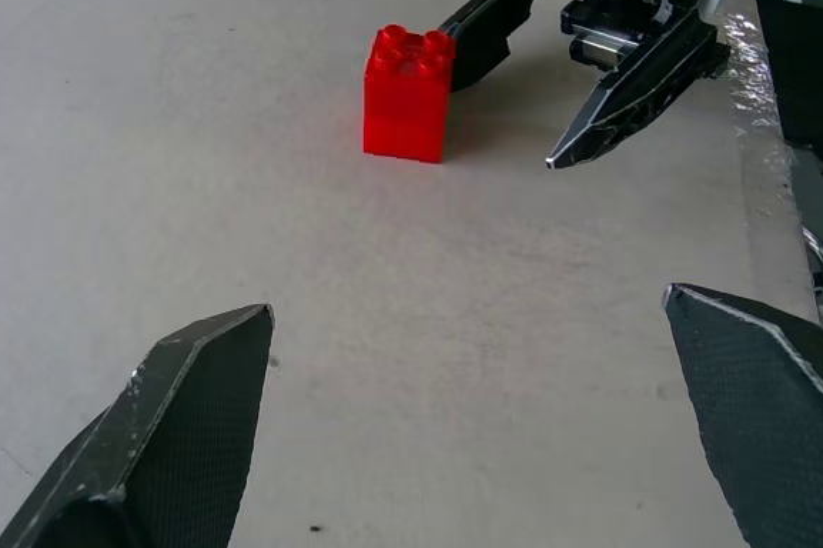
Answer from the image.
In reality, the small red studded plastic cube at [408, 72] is 32 mm wide.
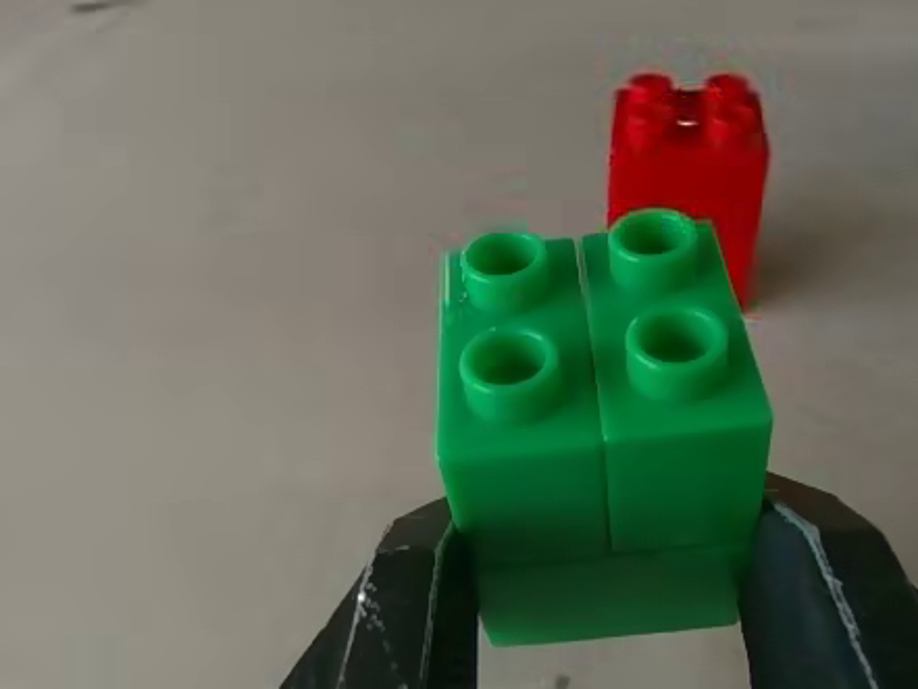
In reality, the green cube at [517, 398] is 16 mm wide.
